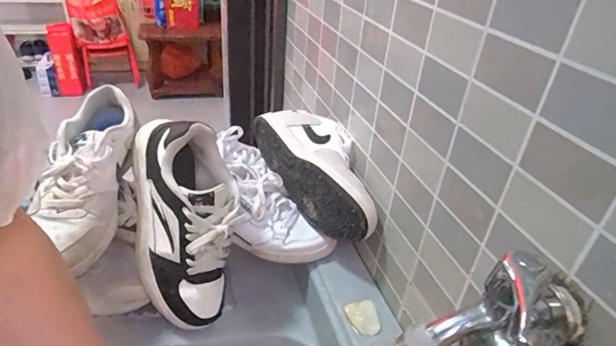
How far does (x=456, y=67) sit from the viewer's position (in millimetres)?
374

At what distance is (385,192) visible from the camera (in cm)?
52.2

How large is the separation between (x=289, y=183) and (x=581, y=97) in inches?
14.82

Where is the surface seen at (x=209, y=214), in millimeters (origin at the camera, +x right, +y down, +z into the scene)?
(-120, 51, 502)

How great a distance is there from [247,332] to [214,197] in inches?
8.66

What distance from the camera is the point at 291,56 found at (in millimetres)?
831

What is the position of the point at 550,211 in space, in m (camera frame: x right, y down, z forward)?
(0.169, 0.027, 0.300)

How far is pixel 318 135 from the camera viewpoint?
599 millimetres

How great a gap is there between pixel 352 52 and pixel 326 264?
0.964ft

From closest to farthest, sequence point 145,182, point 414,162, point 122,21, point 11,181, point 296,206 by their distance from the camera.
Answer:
point 11,181 → point 414,162 → point 145,182 → point 296,206 → point 122,21

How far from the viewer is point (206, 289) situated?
52.7 centimetres

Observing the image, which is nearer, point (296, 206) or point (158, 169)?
point (158, 169)

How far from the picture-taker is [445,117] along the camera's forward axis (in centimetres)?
39.7

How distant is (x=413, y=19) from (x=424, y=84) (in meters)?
0.067

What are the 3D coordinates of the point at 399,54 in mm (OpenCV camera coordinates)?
(98, -127, 461)

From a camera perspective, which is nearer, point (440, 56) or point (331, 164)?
point (440, 56)

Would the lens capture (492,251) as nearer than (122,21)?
Yes

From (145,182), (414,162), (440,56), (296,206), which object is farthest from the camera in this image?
(296,206)

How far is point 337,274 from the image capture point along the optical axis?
0.576 meters

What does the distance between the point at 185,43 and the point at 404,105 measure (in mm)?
2470

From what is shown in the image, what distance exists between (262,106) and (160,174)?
1044mm

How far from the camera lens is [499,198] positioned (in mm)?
343

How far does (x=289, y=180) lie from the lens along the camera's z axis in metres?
0.610
